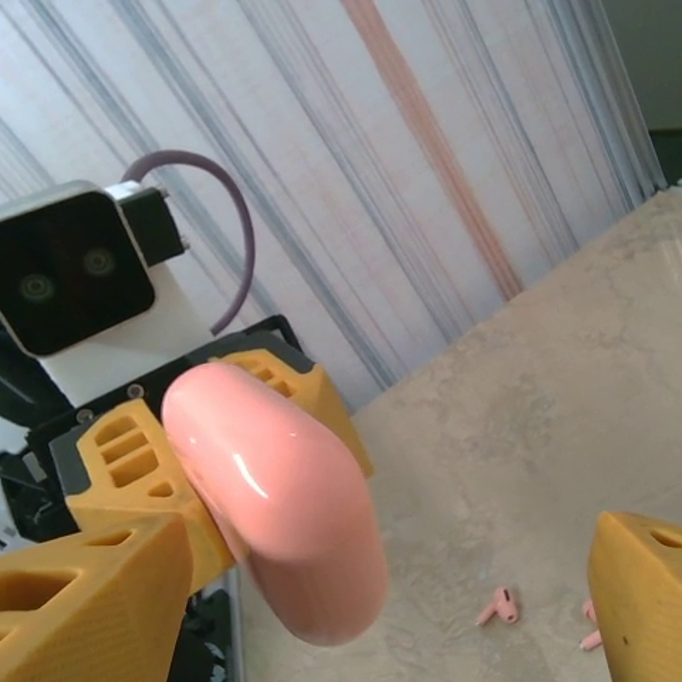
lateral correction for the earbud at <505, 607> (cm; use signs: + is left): -8
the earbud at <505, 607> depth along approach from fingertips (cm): 19
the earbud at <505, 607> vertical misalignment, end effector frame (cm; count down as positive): 26
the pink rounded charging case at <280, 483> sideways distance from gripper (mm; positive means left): 17
